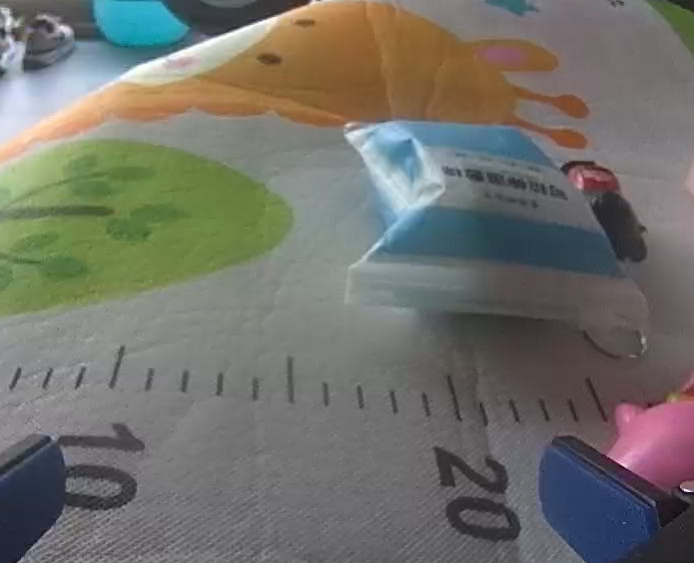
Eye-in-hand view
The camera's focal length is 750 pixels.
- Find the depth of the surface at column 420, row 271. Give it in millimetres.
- about 239 mm
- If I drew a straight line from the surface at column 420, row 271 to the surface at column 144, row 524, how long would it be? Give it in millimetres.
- about 120 mm
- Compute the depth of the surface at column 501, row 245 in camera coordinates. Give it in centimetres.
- about 24.1 cm
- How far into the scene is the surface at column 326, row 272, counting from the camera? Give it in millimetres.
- about 270 mm
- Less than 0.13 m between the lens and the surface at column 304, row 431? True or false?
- false
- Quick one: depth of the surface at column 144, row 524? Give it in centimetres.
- about 16.4 cm
